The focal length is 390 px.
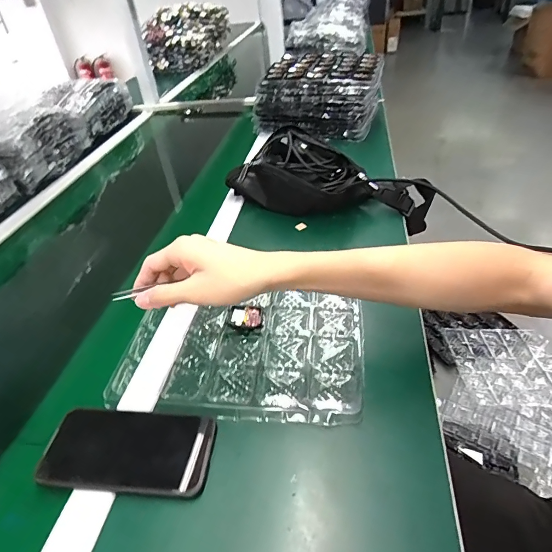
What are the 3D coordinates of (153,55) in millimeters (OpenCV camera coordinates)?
(-545, -976, 1731)

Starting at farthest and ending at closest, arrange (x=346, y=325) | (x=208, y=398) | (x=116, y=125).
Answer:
(x=116, y=125), (x=346, y=325), (x=208, y=398)

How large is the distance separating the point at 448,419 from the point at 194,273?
1.024m

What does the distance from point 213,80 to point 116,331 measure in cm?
180.9

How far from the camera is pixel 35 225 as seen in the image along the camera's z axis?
0.912 m

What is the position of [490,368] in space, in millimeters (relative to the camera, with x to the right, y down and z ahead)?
(666, 288, 1210)

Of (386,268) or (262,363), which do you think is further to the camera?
(262,363)

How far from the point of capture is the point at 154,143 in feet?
4.650

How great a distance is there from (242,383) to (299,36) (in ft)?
5.304

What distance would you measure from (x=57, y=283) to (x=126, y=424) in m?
0.675

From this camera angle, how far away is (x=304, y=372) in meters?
0.445

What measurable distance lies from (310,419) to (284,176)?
0.423 m

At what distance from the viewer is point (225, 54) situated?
87.37 inches

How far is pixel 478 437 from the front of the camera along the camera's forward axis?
1.063 meters

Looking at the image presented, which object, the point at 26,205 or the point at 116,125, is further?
the point at 116,125

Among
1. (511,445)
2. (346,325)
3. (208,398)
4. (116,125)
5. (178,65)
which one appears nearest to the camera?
(208,398)

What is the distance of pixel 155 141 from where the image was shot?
1.419 metres

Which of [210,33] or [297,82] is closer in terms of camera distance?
[297,82]

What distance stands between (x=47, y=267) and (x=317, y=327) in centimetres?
74.3

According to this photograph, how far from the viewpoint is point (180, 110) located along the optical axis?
1.333m

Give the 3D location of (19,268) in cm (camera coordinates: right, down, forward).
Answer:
(-56.5, -1.6, 86.3)

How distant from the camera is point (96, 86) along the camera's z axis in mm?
1164

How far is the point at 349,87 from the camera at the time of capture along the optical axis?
89.4cm
